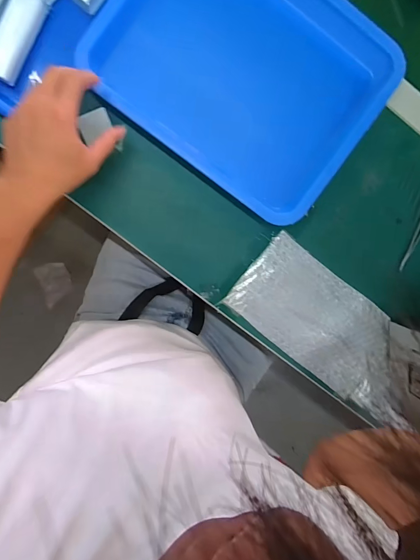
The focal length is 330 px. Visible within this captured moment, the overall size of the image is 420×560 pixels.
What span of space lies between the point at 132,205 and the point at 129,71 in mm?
170

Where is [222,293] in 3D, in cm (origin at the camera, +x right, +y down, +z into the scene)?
(1.5, 1.8, 44.5)

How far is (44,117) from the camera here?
0.30 m

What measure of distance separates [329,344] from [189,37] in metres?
0.44

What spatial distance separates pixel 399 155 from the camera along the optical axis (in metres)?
0.45

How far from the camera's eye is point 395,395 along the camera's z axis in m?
0.46

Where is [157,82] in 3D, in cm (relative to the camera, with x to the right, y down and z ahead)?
(-6.9, -26.1, 42.5)

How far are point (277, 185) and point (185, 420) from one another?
29.9 centimetres

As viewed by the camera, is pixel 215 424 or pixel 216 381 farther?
pixel 216 381

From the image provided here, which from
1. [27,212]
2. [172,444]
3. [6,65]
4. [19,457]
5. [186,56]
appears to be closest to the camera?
[19,457]

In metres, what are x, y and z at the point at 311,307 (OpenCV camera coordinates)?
(0.136, 0.036, 0.458)

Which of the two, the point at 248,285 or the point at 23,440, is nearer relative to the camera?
the point at 23,440

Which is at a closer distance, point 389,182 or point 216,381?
point 216,381

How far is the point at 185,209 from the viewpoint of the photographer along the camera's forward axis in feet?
1.52

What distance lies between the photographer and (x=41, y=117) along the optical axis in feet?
0.98

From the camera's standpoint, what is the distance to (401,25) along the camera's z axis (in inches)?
18.88

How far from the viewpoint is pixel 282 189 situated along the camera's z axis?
0.42 m

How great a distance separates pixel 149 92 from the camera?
1.390 ft

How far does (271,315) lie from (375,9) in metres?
0.51

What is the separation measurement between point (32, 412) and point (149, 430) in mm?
87

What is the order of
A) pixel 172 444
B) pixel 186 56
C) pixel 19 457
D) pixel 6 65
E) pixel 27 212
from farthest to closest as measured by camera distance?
pixel 186 56 > pixel 6 65 > pixel 27 212 > pixel 172 444 > pixel 19 457

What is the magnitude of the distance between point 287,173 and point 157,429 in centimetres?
33.6

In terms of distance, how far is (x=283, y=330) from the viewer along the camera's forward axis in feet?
1.48
